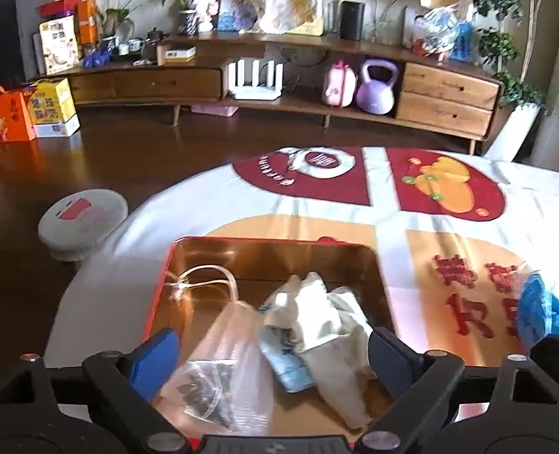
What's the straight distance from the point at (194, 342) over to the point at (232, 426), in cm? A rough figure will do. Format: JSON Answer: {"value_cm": 10}
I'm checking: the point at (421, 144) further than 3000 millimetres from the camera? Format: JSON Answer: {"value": false}
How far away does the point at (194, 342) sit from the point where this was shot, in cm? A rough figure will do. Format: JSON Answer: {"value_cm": 30}
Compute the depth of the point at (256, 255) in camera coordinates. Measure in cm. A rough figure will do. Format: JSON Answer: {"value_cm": 33}
